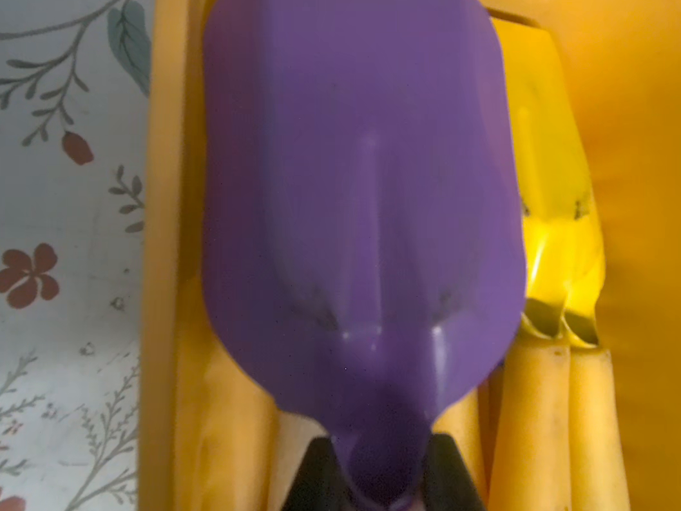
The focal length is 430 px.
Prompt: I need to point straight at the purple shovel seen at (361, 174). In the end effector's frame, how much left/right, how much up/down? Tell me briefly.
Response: It's 0.3 cm to the left and 5.6 cm up.

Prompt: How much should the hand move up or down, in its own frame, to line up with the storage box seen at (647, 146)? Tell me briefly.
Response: The gripper should go 3.8 cm up.

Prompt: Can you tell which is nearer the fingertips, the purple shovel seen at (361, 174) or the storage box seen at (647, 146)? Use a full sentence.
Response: Given the purple shovel seen at (361, 174) and the storage box seen at (647, 146), the closer one to the gripper is the purple shovel.

